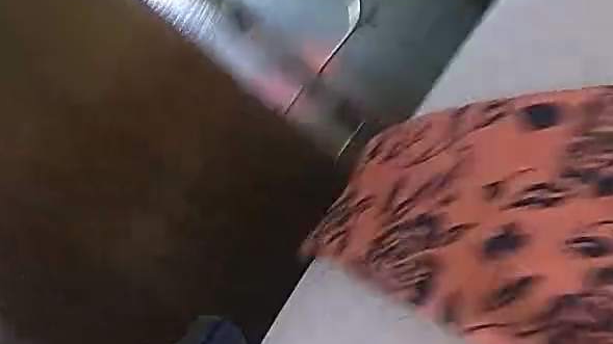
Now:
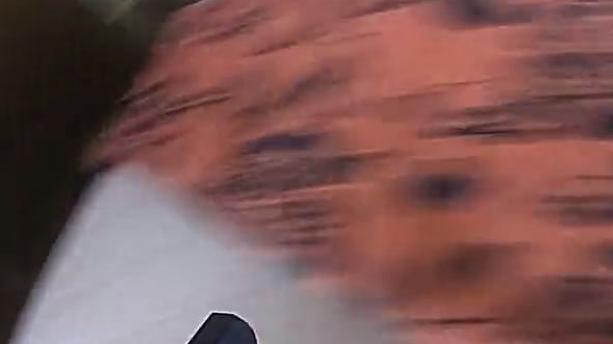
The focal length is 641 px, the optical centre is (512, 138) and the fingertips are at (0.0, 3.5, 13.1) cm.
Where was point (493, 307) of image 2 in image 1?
[518, 317]
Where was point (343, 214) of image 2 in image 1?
[439, 267]
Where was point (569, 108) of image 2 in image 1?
[589, 177]
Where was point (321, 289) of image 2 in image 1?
[422, 319]
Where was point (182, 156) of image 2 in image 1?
[352, 242]
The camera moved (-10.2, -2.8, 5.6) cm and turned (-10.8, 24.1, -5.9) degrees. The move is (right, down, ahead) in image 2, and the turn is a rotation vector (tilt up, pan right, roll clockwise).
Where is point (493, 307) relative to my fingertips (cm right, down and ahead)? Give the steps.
Same point in image 1: (518, 317)
Lens distortion: small
Without the rotation = (518, 317) rotated by (10.8, -24.1, 5.9) degrees = (223, 186)
Disparity in x = 223 - 493 = -270 px
Pixels from centre = 223 - 512 = -289 px
Depth = (focal length × move right - pixels from centre × move ahead) / disparity = (641 × (-10.2) - (-289) × 5.6) / (-270) = (-6538.2 - (-1618.4)) / (-270) = -4919.8 / (-270) = 18.2 cm
Right of the camera = (x - centre x) × depth / focal length = (493 - 512) × 18.2 / 641 = -0.5 cm
Down from the camera = (y - centre y) × depth / focal length = (307 - 138) × 18.2 / 641 = 4.8 cm
Offset = (right, down, depth) - fingertips = (-0.5, 4.8, 18.2) - (0.0, 3.5, 13.1) = (-0.5, 1.3, 5.1) cm
Between the fingers? no
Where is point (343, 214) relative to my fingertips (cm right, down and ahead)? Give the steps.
Same point in image 1: (439, 267)
Lens distortion: small
Without the rotation = (439, 267) rotated by (10.8, -24.1, 5.9) degrees = (129, 129)
Disparity in x = 129 - 343 = -214 px
Pixels from centre = 129 - 512 = -383 px
Depth = (focal length × move right - pixels from centre × move ahead) / disparity = (641 × (-10.2) - (-383) × 5.6) / (-214) = (-6538.2 - (-2144.8)) / (-214) = -4393.4 / (-214) = 20.5 cm
Right of the camera ≈ -5.6 cm
Down from the camera ≈ 2.5 cm
Offset = (right, down, depth) - fingertips = (-5.6, 2.5, 20.5) - (0.0, 3.5, 13.1) = (-5.6, -1.0, 7.4) cm
Between the fingers? no
